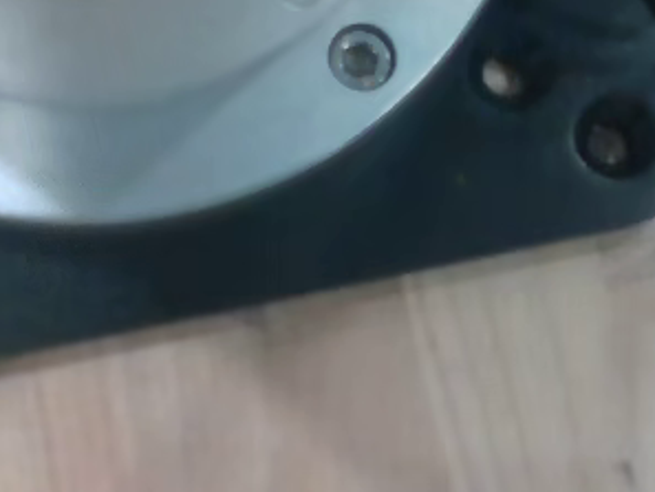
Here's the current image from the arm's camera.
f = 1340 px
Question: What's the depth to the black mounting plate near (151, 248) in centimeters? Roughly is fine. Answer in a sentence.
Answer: The black mounting plate near (151, 248) sits about 17 centimeters away.

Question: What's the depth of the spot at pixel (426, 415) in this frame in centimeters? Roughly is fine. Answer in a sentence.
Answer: Its depth is about 18 centimeters.

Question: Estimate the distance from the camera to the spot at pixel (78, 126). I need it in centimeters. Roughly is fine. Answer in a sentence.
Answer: It's 16 centimeters away.

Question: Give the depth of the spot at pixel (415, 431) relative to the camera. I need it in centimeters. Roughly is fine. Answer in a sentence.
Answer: I'd say 18 centimeters.

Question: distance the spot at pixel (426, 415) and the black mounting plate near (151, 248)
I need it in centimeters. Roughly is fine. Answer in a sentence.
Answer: It's about 4 centimeters.

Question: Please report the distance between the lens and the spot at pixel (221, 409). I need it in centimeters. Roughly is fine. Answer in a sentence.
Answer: I'd say 18 centimeters.

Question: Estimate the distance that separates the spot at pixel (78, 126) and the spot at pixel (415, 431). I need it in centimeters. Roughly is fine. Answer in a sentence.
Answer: I'd say 6 centimeters.

